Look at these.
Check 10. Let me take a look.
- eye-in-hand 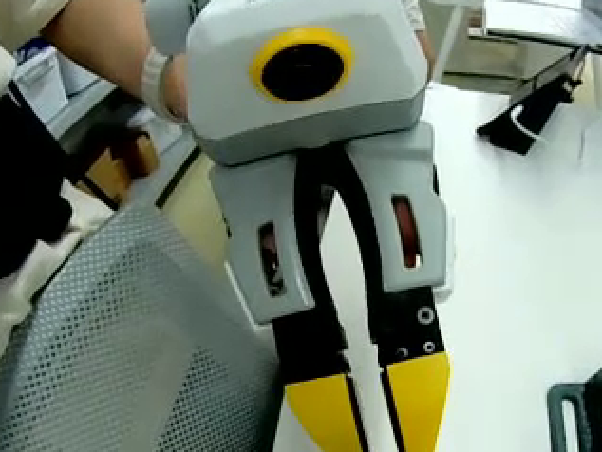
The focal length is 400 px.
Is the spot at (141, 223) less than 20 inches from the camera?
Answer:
yep
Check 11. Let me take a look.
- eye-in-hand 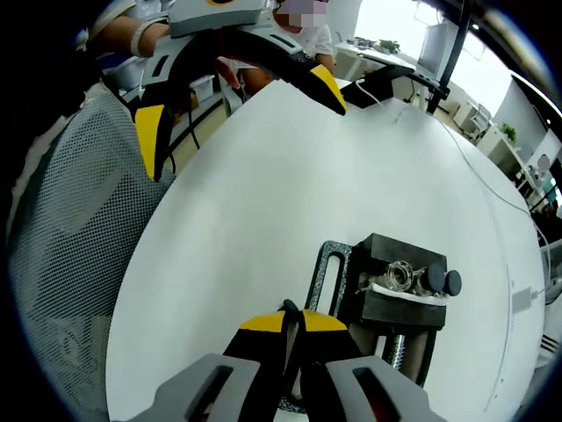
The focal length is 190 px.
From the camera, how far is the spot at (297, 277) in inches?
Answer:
The distance from the camera to the spot at (297, 277) is 5.8 inches.
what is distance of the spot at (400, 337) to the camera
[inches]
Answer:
The camera is separated from the spot at (400, 337) by 3.6 inches.
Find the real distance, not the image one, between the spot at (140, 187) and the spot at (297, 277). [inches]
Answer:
The spot at (140, 187) and the spot at (297, 277) are 8.2 inches apart.
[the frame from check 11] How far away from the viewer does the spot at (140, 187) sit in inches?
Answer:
The spot at (140, 187) has a depth from the camera of 6.7 inches.
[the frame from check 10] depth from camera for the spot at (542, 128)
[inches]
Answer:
The depth at the spot at (542, 128) is 18.9 inches.
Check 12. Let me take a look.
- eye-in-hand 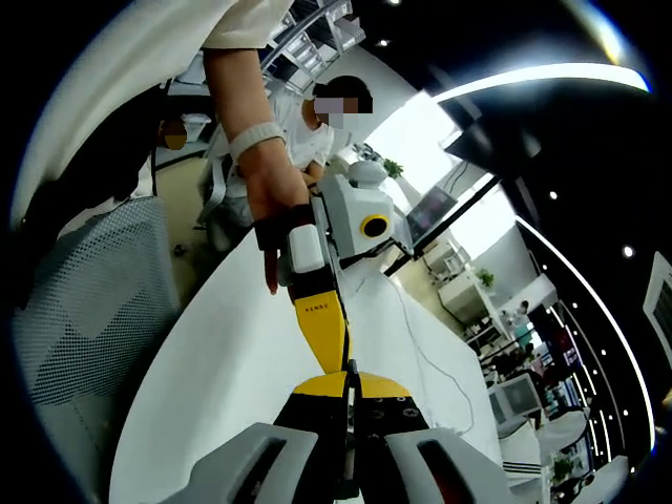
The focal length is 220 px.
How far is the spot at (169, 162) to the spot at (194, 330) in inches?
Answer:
Straight-line distance, the spot at (169, 162) to the spot at (194, 330): 67.2 inches.
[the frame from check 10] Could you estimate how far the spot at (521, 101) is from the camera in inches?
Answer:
The camera is separated from the spot at (521, 101) by 15.8 inches.
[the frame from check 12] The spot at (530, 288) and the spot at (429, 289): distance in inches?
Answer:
The vector from the spot at (530, 288) to the spot at (429, 289) has a length of 126.5 inches.
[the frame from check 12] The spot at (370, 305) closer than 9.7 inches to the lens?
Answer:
nope
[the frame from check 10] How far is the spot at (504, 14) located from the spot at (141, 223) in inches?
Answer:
A straight line from the spot at (504, 14) to the spot at (141, 223) would be 30.4 inches long.
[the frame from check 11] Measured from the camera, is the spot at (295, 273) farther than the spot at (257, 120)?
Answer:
nope
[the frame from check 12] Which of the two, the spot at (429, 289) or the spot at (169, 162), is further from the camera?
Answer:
Between the spot at (429, 289) and the spot at (169, 162), the greater distance from the camera belongs to the spot at (429, 289).
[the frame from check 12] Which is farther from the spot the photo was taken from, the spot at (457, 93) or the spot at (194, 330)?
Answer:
Of the spot at (457, 93) and the spot at (194, 330), the one with the larger depth is the spot at (457, 93).
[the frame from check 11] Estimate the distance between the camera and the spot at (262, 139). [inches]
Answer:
The distance between the camera and the spot at (262, 139) comes out to 9.1 inches.
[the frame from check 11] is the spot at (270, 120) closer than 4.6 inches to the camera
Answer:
nope
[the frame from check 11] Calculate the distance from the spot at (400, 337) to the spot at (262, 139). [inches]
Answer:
In the real scene, the spot at (400, 337) and the spot at (262, 139) are separated by 10.2 inches, point to point.
